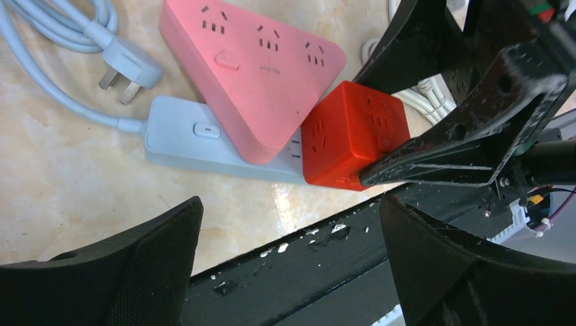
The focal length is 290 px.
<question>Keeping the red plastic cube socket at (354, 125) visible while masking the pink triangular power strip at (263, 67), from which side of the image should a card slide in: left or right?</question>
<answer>left</answer>
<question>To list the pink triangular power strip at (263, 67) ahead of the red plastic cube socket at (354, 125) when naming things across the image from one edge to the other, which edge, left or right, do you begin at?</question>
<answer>left</answer>
